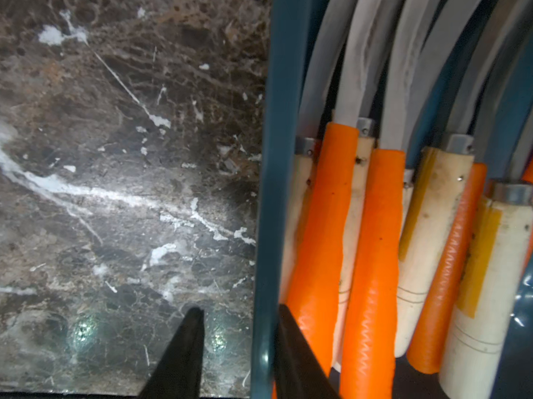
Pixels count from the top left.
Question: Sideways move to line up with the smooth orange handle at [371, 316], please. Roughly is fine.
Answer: Should be 64 mm right.

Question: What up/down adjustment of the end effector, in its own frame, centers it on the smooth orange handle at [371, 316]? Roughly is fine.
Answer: Move 20 mm down.

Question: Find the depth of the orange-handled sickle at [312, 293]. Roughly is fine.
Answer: I'd say 109 mm.

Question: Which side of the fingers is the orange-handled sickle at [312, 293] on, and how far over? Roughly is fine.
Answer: Estimate: 33 mm right.

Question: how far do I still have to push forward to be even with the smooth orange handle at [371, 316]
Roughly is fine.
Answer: About 16 mm.

